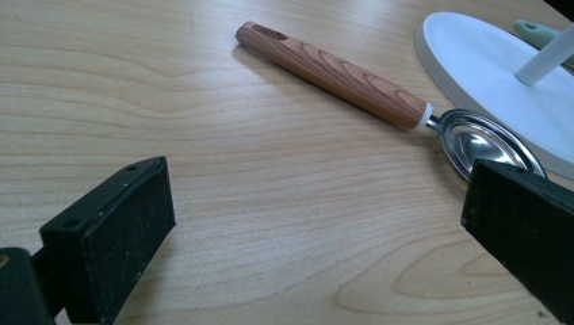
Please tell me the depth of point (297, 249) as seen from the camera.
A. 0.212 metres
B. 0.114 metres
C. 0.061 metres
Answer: B. 0.114 metres
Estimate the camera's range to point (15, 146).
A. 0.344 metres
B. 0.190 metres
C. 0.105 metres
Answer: C. 0.105 metres
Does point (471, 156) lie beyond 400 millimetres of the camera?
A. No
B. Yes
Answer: A. No
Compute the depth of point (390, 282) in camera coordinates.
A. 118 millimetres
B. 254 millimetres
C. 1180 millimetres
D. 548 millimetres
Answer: A. 118 millimetres
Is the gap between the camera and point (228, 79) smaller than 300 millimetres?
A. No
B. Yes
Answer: B. Yes
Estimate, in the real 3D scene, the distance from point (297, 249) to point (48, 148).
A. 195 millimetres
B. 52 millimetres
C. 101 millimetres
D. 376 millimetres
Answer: C. 101 millimetres
